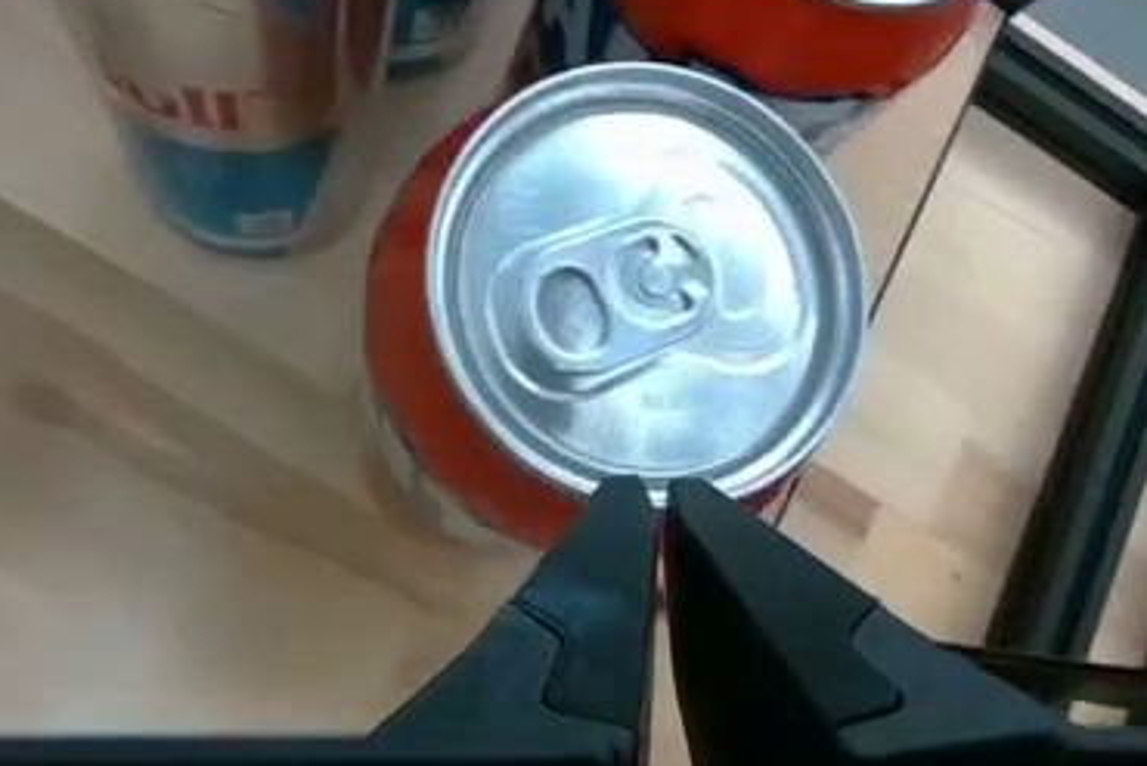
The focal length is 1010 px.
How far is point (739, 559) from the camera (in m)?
0.083
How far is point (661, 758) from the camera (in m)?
0.271
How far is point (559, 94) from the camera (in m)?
0.120
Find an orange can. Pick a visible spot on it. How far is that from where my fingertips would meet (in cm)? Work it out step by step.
Where the fingertips would meet: at (678, 528), depth ≈ 10.9 cm
Orange can: at (646, 302), depth ≈ 11.7 cm
Forward = object depth - fingertip depth = 11.7 - 10.9 = 0.8 cm
Right of the fingertips ≈ -0.3 cm
Down from the fingertips ≈ -2.5 cm
Straight-line distance = sqrt(forward^2 + right^2 + down^2) = sqrt(0.8^2 + (-0.3)^2 + (-2.5)^2) = 2.6 cm
